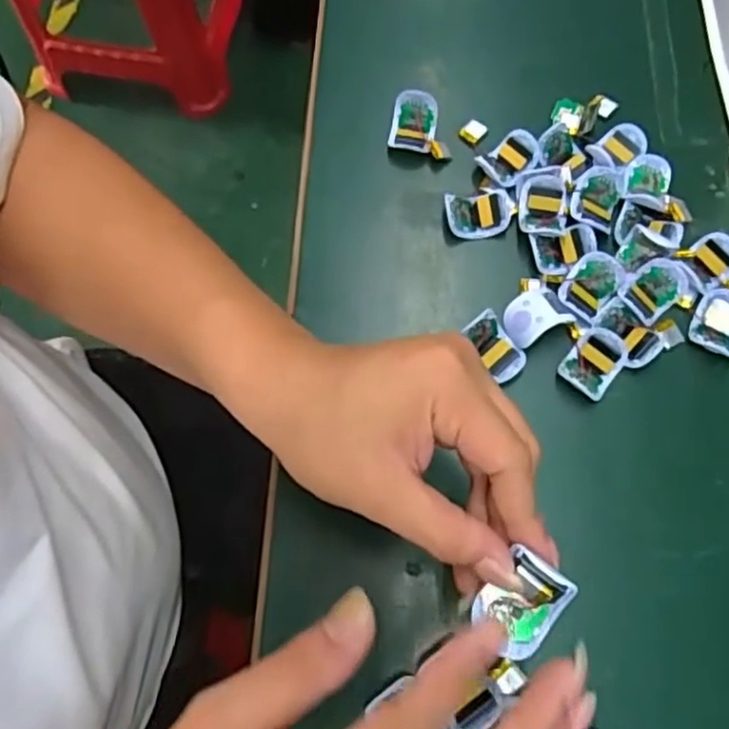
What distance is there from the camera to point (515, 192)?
464mm

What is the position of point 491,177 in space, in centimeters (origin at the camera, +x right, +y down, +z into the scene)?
(8.8, -13.0, 46.2)

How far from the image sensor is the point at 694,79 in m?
0.49

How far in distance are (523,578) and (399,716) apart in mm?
70

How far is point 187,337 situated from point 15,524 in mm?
103

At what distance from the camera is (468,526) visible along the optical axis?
0.28m

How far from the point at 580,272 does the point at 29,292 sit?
0.32 m

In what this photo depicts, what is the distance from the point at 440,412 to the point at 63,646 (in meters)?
0.22

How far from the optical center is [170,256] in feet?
1.15

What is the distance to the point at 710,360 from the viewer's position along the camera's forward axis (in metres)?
0.43

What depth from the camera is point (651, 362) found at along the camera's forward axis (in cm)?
42.0

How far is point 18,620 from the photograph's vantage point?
34.1cm

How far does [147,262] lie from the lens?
0.35m

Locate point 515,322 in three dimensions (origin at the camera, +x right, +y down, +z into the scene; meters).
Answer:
(0.096, -0.029, 0.431)

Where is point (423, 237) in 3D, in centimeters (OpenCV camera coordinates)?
(4.3, -9.0, 47.3)

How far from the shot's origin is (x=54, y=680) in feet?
1.20
